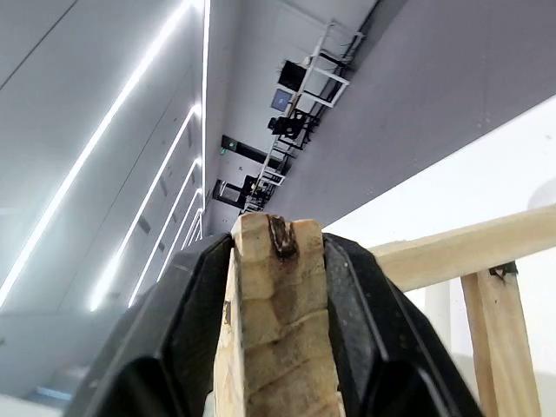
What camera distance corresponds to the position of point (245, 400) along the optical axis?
80 millimetres

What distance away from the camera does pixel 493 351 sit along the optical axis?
13.2 cm

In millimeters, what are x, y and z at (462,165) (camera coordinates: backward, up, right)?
(-372, 82, 261)

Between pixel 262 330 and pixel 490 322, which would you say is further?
pixel 490 322

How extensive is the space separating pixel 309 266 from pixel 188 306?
4.4cm

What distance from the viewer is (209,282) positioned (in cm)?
7.6

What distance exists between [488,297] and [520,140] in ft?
0.882

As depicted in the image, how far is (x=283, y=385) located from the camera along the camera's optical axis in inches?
3.26

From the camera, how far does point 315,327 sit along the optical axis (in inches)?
3.46

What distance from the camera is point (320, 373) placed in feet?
0.281

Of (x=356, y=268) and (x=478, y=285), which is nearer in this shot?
(x=356, y=268)

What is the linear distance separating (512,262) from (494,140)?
282mm

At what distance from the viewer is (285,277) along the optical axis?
89mm

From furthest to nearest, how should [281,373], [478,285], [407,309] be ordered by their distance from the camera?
[478,285] > [281,373] > [407,309]

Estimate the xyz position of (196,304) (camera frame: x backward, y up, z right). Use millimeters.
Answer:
(-66, -20, -20)

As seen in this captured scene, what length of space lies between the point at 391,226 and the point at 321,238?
0.442 m

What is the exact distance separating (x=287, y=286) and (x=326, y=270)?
0.048 ft

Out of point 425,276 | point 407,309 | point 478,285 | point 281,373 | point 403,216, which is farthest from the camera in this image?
point 403,216

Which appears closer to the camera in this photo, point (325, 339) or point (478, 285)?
point (325, 339)

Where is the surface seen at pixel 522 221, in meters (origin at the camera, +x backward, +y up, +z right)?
(-0.131, 0.001, 0.123)

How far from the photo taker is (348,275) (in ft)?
0.237

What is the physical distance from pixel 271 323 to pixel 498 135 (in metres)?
0.398

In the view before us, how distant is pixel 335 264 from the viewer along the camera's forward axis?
8.3 cm
